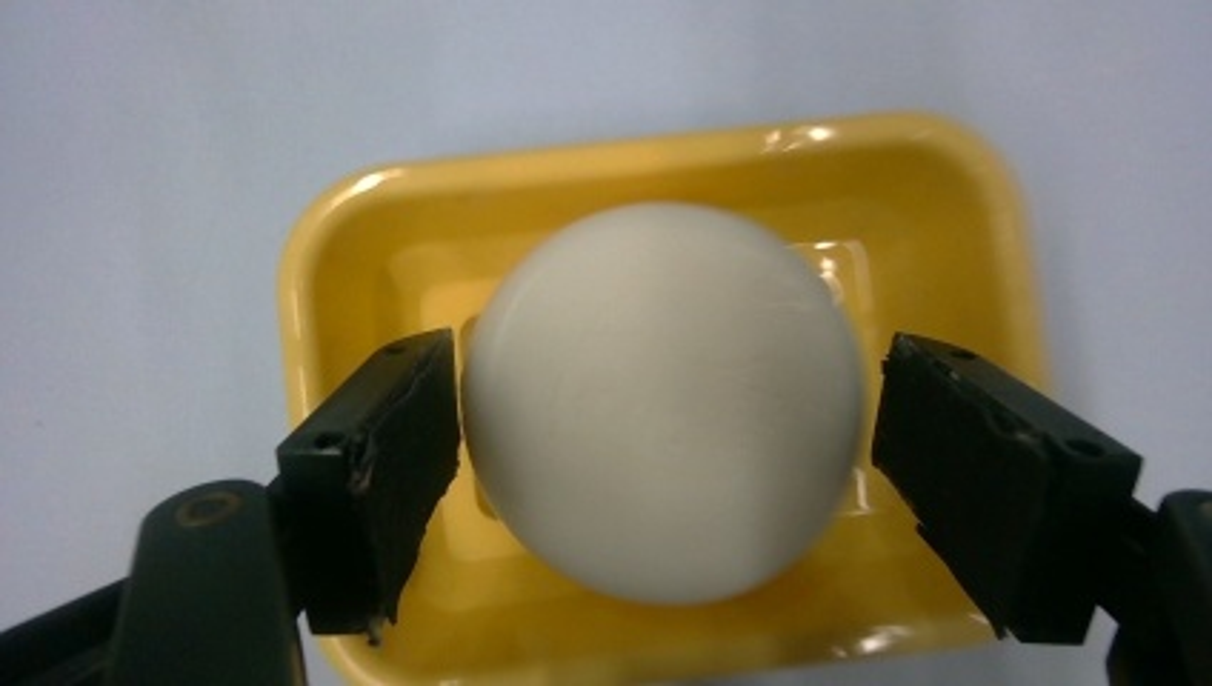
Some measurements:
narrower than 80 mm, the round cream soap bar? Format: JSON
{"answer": true}

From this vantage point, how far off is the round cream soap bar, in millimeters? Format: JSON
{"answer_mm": 91}

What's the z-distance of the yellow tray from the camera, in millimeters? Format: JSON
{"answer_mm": 115}

